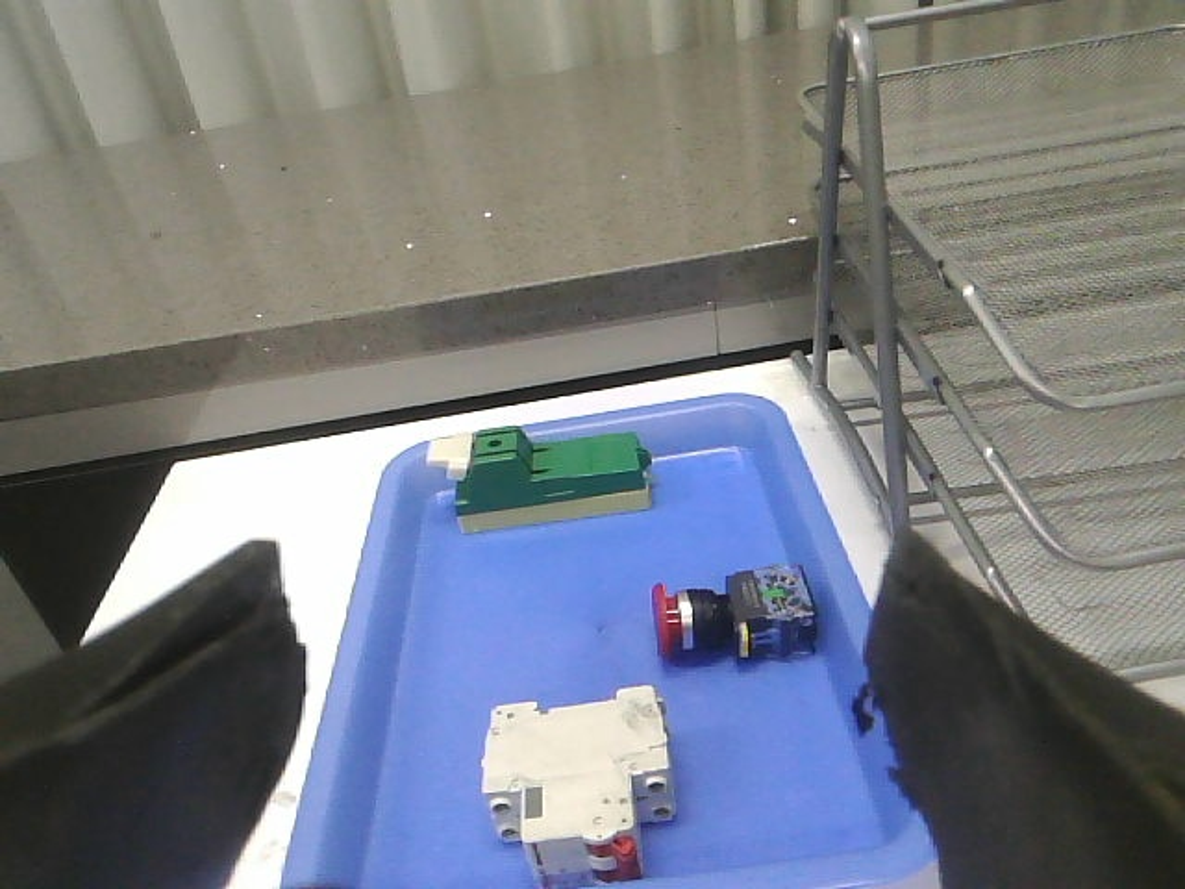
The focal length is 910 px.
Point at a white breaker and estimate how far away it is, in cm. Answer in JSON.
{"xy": [574, 776], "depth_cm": 36.5}
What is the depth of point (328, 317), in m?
0.638
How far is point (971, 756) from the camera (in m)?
0.087
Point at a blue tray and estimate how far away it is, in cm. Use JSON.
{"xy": [467, 625], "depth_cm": 49.5}
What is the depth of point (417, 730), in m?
0.440
